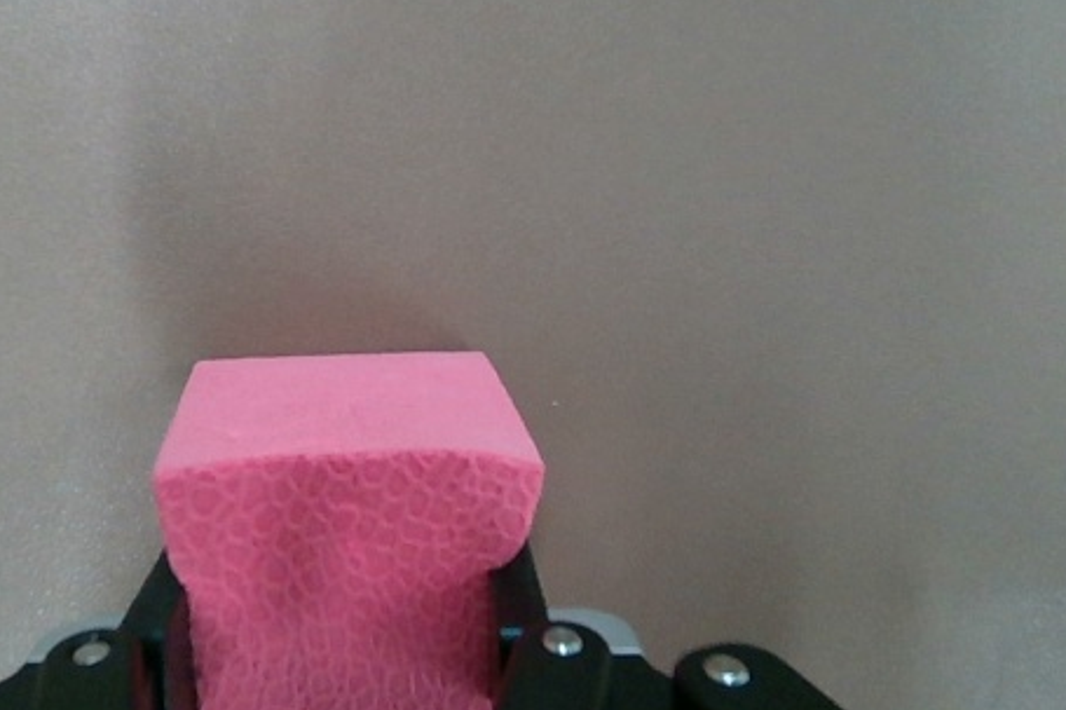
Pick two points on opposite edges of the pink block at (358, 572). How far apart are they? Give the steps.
True size ≈ 4.6 cm
Endpoints: (176, 572), (486, 572)
Size in the image = 486 − 176 = 310 px
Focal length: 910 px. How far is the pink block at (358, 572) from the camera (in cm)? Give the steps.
Distance = focal length × true size / size in the image = 910 × 4.6 / 310 = 13.5 cm
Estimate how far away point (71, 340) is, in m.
0.18
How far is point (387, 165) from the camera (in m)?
0.19
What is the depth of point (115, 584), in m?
0.19
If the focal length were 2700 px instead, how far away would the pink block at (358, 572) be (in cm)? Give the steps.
Distance = focal length × true size / size in the image = 2700 × 4.6 / 310 = 40.1 cm
